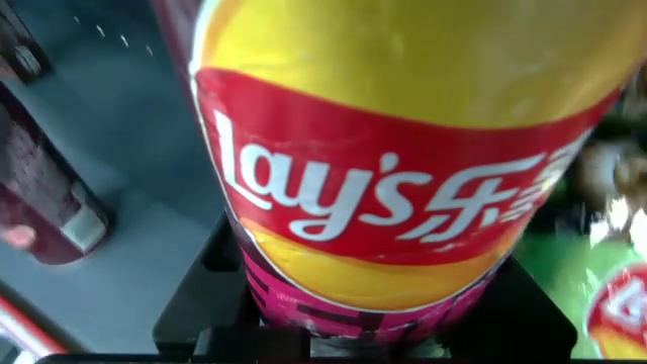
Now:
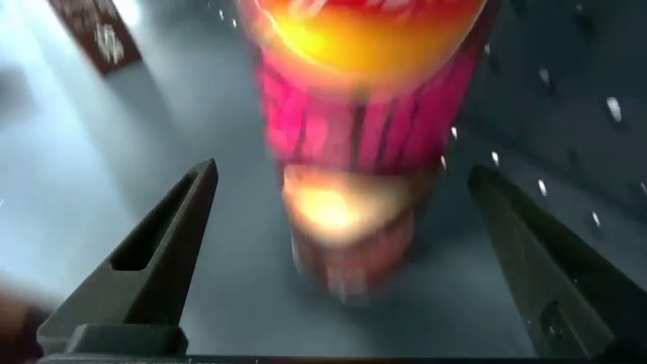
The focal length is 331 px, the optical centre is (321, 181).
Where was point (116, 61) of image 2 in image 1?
[33, 75]
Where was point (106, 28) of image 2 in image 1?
[24, 51]
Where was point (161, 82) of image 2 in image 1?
[73, 87]
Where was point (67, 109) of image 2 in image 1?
out of view
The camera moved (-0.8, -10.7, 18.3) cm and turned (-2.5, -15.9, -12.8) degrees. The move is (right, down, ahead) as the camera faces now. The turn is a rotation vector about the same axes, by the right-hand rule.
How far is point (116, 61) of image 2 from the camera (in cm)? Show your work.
In image 1: (33, 75)
Lens distortion: small
With the camera's turn undone = (33, 75) rotated by (2.5, 15.9, 12.8) degrees = (188, 34)
Shift in x = 188 − 116 = 72 px
Pixels from centre = 188 − 321 = -133 px
Depth = (focal length × move right − pixels from centre × move ahead) ÷ shift = (331 × (-0.8) − (-133) × 18.3) ÷ 72 = (-264.8 − (-2433.9)) ÷ 72 = 2169.1 ÷ 72 = 30.1 cm
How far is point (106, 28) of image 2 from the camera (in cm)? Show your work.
In image 1: (24, 51)
Lens distortion: small
With the camera's turn undone = (24, 51) rotated by (2.5, 15.9, 12.8) degrees = (185, 13)
Shift in x = 185 − 106 = 79 px
Pixels from centre = 185 − 321 = -136 px
Depth = (focal length × move right − pixels from centre × move ahead) ÷ shift = (331 × (-0.8) − (-136) × 18.3) ÷ 79 = (-264.8 − (-2488.8)) ÷ 79 = 2224 ÷ 79 = 28.2 cm
